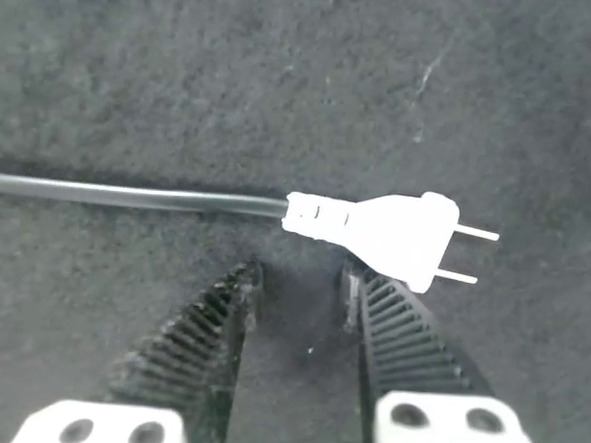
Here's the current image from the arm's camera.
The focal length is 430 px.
The camera sees the white two-prong plug seen at (x=372, y=232) at a depth of 110 millimetres.
The camera sees the spot at (x=508, y=198) at a depth of 115 millimetres.
The scene depth at the thin metal prongs seen at (x=480, y=234) is 118 millimetres.
As far as I can tell, the spot at (x=577, y=284) is 130 millimetres from the camera.
Along the camera's viewing axis, the spot at (x=48, y=86) is 91 millimetres out.
Comparing how far the spot at (x=338, y=427) and the spot at (x=156, y=210) are from the camera, the farther is the spot at (x=338, y=427).
